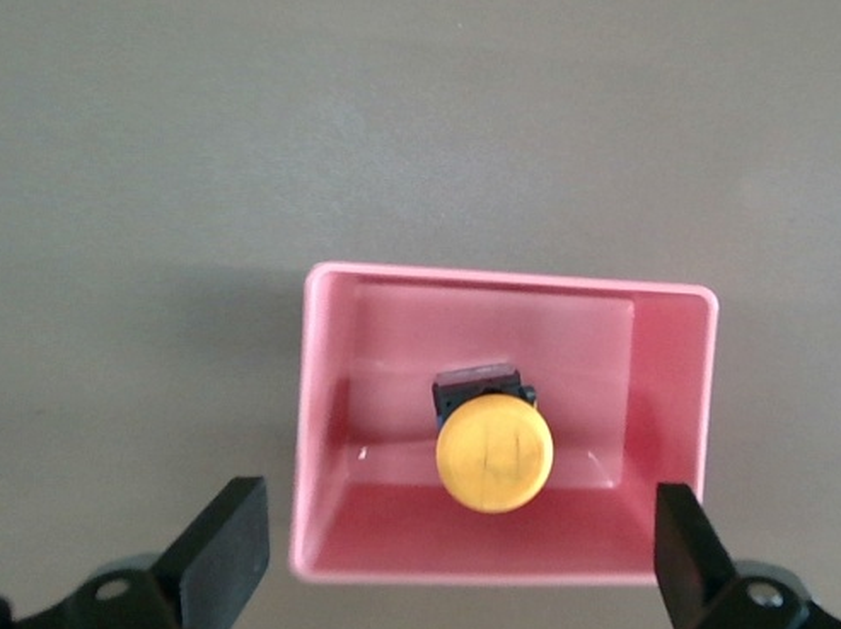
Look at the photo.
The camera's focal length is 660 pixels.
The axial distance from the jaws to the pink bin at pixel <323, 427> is 8 centimeters.
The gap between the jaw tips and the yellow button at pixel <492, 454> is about 5 centimeters.
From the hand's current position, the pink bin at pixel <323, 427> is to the left.
